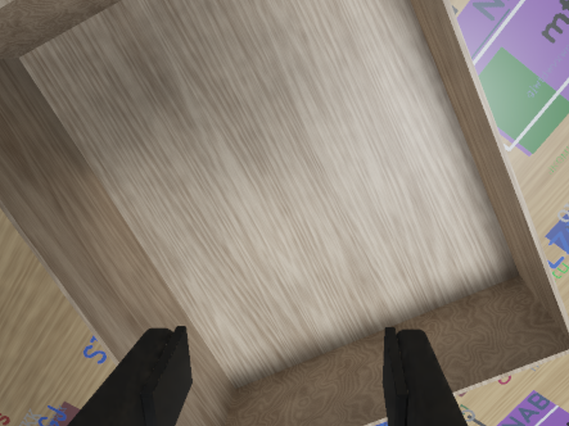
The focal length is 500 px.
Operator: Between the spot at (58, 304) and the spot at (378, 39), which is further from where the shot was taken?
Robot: spot at (58, 304)
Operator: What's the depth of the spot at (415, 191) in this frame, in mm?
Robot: 244
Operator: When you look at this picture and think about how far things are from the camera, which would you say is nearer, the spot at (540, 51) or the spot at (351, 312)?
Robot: spot at (540, 51)
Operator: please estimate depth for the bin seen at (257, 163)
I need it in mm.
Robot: 248
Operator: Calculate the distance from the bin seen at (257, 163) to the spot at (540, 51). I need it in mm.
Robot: 143
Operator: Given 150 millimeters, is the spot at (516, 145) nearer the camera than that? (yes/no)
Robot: no
